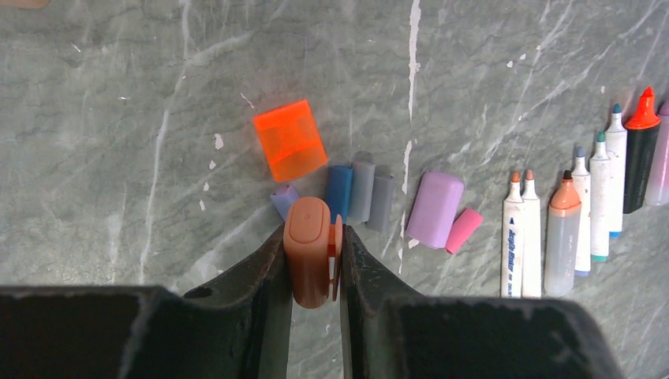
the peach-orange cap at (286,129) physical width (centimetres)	2.5
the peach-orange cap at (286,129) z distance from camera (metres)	0.150
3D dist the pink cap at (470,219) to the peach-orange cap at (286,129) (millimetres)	131
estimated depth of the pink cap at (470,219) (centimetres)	21.3
